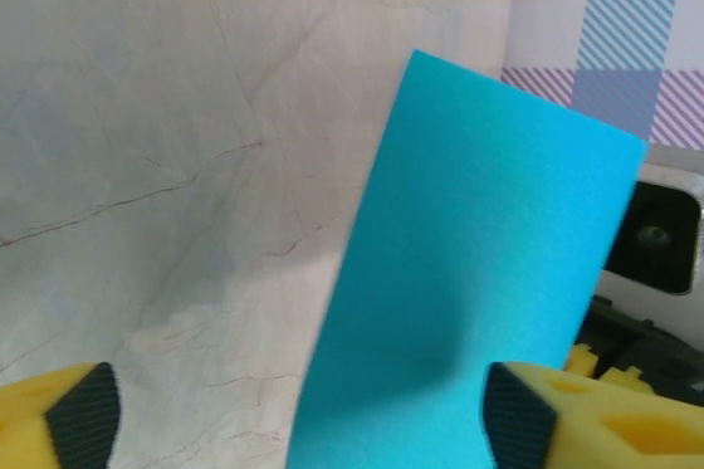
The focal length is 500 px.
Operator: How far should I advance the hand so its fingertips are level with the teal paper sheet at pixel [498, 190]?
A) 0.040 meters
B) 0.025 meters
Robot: B) 0.025 meters
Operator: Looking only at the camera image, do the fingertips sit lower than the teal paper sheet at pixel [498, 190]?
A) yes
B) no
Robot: A) yes
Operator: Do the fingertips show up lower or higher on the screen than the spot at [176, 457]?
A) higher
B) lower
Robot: A) higher
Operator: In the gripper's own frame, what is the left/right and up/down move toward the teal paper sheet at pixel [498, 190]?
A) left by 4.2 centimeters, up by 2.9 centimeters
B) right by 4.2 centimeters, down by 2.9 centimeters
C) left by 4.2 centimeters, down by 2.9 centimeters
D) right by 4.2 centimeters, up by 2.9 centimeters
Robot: D) right by 4.2 centimeters, up by 2.9 centimeters
